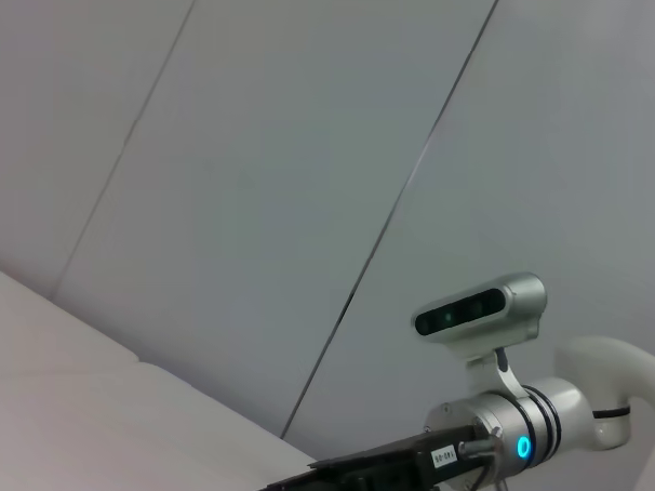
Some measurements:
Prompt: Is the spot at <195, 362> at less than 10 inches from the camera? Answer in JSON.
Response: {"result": false}

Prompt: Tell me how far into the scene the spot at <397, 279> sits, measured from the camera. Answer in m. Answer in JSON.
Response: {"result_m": 0.848}

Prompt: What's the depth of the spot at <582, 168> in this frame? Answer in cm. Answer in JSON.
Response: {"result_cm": 80.7}

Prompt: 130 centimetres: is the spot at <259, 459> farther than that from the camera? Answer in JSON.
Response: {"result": false}

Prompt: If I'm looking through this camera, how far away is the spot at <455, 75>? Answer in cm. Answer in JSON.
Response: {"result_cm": 84.8}

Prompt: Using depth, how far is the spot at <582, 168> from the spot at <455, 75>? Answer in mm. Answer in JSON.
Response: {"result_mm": 195}

